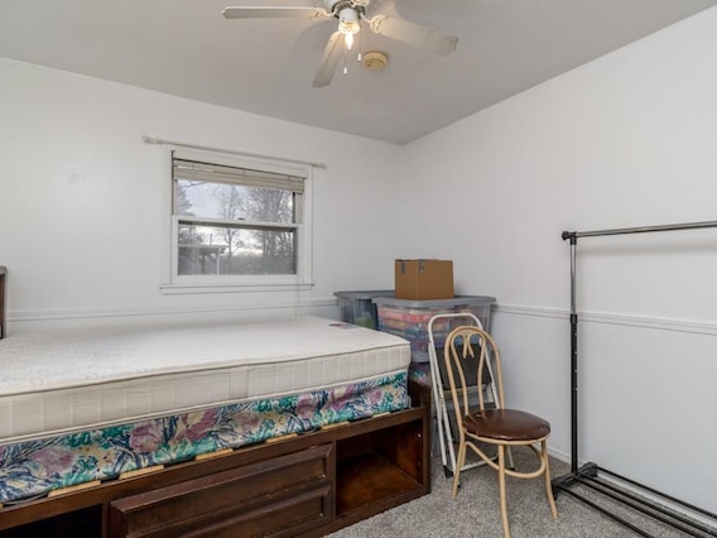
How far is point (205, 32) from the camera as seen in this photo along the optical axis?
6.63 ft

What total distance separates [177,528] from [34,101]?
2541mm

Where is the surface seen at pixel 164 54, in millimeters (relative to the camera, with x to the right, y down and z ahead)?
(-1093, -1210, 2247)

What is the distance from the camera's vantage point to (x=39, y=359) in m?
1.63

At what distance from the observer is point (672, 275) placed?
190cm

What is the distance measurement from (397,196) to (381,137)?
0.57 m

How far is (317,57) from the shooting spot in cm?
226

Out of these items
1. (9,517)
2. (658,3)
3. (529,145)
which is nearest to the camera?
(9,517)

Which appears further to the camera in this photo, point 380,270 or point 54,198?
point 380,270

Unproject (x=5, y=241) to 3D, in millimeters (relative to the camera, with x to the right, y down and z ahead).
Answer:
(-2067, -160, 2357)

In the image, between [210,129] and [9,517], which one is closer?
[9,517]

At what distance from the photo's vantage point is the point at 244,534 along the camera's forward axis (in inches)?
62.7

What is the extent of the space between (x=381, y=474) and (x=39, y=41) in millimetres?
2998

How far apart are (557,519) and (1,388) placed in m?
2.23

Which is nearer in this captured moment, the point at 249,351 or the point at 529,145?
the point at 249,351

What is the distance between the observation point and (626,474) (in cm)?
205

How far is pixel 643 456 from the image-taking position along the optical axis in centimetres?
199

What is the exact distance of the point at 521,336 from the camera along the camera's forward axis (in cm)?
263

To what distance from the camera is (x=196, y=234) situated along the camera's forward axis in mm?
2975

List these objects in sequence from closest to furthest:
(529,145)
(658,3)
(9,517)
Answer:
(9,517) → (658,3) → (529,145)

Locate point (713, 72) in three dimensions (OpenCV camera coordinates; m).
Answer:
(1.64, -0.91, 1.77)

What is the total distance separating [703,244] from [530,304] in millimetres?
980

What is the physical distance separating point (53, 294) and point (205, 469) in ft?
5.65
